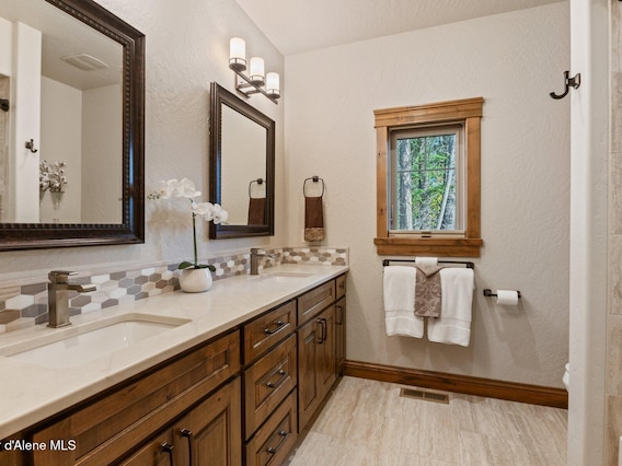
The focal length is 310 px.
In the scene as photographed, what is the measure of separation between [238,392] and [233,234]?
106cm

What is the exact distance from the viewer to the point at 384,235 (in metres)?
2.42

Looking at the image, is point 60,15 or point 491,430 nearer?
point 60,15

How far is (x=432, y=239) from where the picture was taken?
90.8 inches

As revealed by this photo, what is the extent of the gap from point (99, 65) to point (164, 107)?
1.02 feet

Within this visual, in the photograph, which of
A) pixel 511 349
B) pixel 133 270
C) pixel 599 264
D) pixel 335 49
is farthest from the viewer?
pixel 335 49

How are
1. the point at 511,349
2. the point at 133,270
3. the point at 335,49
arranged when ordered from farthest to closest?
the point at 335,49 > the point at 511,349 > the point at 133,270

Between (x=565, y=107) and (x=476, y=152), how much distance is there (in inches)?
22.9

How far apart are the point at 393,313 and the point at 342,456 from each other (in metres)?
0.98

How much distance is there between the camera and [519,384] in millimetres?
2139

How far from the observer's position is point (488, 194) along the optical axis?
86.6 inches

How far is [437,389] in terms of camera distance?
229 cm

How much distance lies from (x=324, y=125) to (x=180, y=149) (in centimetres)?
135

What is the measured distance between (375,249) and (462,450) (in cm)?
134

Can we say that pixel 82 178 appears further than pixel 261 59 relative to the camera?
No

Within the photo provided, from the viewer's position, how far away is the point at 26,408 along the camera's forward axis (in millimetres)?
528

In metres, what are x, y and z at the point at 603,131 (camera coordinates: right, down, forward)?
(0.98, -0.34, 1.04)

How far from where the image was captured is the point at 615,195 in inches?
40.4

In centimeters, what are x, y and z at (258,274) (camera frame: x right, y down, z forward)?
(-36, 29, 219)

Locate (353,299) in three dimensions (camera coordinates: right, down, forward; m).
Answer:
(0.34, 0.53, 2.53)

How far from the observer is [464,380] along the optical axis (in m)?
2.25

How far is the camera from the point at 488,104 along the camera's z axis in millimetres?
2191

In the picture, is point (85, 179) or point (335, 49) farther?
point (335, 49)
